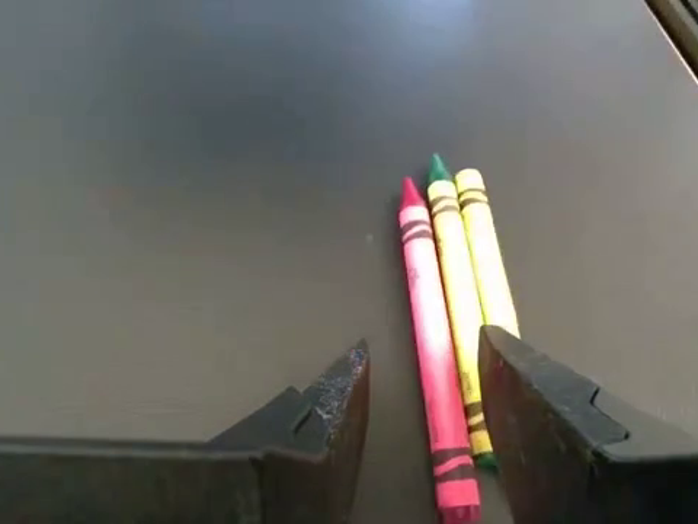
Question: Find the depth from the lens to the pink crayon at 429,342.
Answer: 11 cm

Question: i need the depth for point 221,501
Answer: 4 cm

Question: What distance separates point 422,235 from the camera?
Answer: 13 cm

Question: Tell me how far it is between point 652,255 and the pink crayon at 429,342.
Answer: 9 cm

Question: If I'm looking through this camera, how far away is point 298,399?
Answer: 8 cm

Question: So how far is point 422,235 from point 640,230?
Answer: 8 cm

